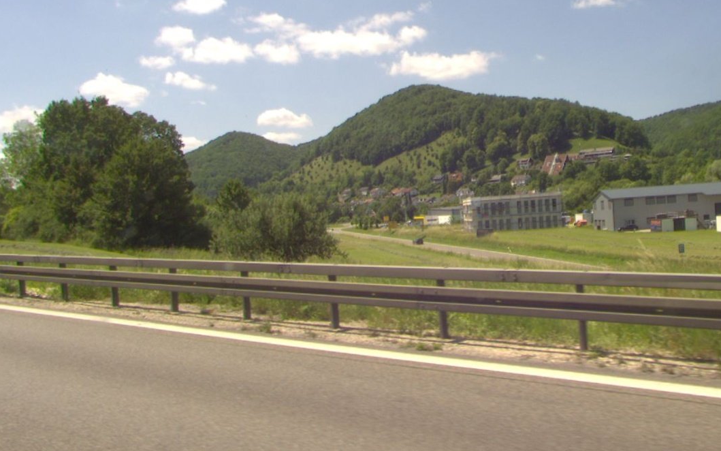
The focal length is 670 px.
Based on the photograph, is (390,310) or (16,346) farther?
(390,310)

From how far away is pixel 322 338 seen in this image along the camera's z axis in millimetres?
9589

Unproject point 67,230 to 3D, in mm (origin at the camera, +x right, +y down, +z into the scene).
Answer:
(-27492, 445, 66865)

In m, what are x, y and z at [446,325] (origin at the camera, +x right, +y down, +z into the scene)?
(1.18, 1.31, 9.06)

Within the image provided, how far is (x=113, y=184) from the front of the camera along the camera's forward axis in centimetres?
6189

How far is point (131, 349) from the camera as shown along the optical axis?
9.06 m

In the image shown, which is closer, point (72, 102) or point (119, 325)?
point (119, 325)

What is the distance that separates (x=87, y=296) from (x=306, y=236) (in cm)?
4317

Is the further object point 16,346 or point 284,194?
point 284,194

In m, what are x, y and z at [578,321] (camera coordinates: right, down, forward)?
(2.53, 1.07, 7.54)

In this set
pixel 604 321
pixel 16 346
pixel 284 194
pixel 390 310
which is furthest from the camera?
pixel 284 194

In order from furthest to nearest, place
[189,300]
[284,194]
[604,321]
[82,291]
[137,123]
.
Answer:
[137,123]
[284,194]
[82,291]
[189,300]
[604,321]

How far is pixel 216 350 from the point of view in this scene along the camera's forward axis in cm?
882

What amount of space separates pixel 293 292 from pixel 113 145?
2897 inches

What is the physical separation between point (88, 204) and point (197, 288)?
57.7 meters

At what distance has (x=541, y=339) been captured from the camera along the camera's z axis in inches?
347

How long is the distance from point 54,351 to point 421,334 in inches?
189

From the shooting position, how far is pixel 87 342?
9671 millimetres

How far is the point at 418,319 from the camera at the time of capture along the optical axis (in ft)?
33.6

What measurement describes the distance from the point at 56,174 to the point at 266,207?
34.1 metres

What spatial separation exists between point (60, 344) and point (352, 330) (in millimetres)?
3963

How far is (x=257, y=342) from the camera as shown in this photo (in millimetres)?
9308

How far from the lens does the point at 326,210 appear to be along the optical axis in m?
56.6
